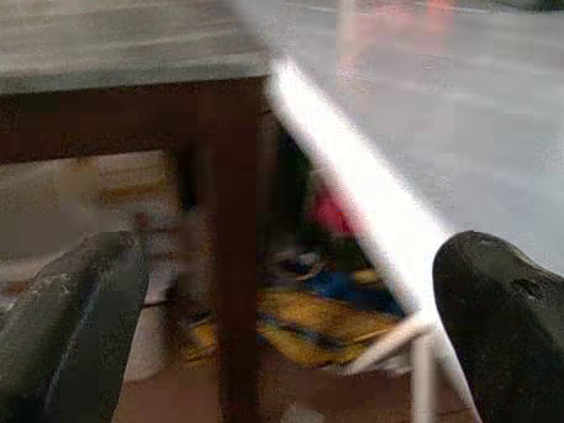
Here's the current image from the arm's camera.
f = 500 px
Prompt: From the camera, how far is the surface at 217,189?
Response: ~527 mm

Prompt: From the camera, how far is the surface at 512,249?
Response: ~94 mm

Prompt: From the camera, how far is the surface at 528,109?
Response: ~352 mm

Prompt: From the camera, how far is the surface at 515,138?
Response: ~310 mm

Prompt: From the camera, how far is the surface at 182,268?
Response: ~894 mm

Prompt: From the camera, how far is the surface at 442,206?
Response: ~244 mm

